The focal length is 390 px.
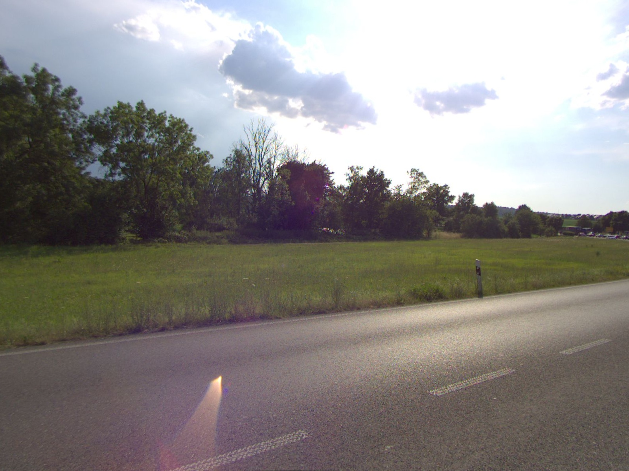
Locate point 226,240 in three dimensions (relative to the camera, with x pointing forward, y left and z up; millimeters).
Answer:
(42283, 9703, -520)

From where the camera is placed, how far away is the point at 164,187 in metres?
42.0

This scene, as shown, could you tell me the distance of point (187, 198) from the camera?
41391 millimetres

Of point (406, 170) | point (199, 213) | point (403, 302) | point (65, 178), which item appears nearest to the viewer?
point (403, 302)

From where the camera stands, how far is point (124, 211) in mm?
35810

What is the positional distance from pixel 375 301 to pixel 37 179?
130ft

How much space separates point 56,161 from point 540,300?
46569mm

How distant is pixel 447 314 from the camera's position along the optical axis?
7.91 meters

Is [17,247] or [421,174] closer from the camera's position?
[17,247]

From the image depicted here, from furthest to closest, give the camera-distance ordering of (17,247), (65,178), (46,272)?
(65,178) → (17,247) → (46,272)

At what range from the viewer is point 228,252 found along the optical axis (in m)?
29.4

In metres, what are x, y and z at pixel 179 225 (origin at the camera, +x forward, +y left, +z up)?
(46.45, 16.50, 1.22)

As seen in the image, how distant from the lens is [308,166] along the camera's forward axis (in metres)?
61.3

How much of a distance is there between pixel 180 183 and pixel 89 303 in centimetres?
3386

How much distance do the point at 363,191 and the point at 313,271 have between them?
192ft

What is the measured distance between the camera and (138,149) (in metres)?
34.6

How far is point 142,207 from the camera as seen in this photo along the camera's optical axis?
3699 centimetres

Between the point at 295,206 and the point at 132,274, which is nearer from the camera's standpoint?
the point at 132,274

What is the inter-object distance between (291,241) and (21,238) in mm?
25219

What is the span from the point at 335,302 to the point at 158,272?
32.4 ft

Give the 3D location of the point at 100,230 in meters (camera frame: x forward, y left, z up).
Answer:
(33.41, 18.93, 0.42)

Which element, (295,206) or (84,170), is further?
(295,206)

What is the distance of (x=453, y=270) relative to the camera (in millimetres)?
19846
